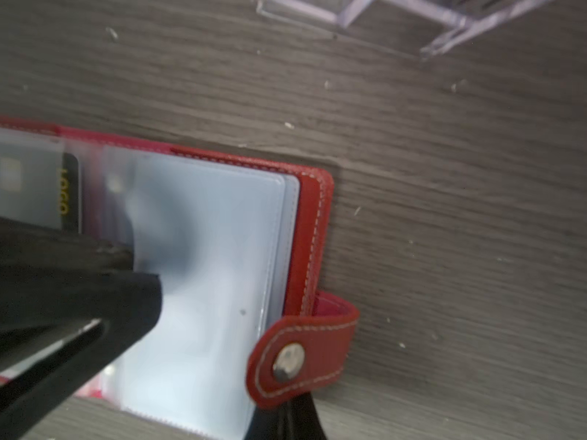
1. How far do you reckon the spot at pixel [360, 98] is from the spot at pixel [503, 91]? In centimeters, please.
approx. 4.3 cm
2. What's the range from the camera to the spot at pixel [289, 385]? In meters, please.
approx. 0.071 m
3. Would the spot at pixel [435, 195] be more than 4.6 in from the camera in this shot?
no
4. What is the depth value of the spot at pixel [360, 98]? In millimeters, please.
approx. 81 mm
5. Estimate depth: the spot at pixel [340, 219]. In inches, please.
approx. 3.4 in
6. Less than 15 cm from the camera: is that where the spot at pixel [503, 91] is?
yes
